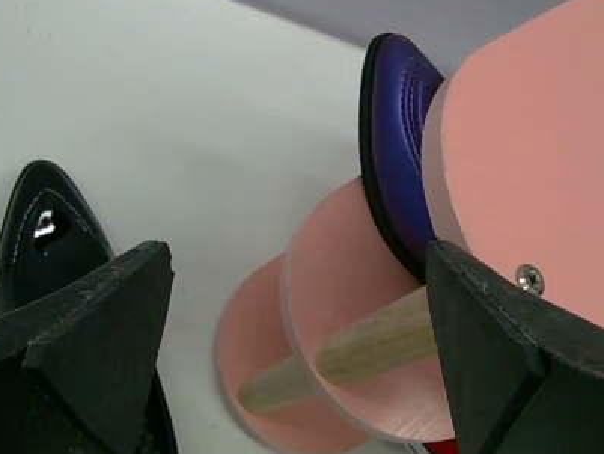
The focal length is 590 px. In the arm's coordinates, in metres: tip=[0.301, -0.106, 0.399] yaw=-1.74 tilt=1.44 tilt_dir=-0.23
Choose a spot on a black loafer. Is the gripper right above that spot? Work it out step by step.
Black loafer: at (53, 242)
Where the gripper would land: (107, 441)
Offset right in the image ≈ -0.069 m
Offset up in the image ≈ 0.135 m
Image right, in the arm's axes = (cos(yaw), sin(yaw)) = (cos(-1.74), sin(-1.74)) = (-0.168, -0.986)
Image up, in the arm's axes = (-sin(yaw), cos(yaw)) = (0.986, -0.168)
Move = offset right · image right + offset up · image up = -0.069 · (-0.168, -0.986) + 0.135 · (0.986, -0.168) = (0.145, 0.045) m
New position = tip + move = (0.301, -0.106) + (0.145, 0.045) = (0.446, -0.061) m
Length of the move = √(0.145² + 0.045²) = 0.152 m
Lined up (within 0.02 m)? 0.152 ≥ 0.02, so no
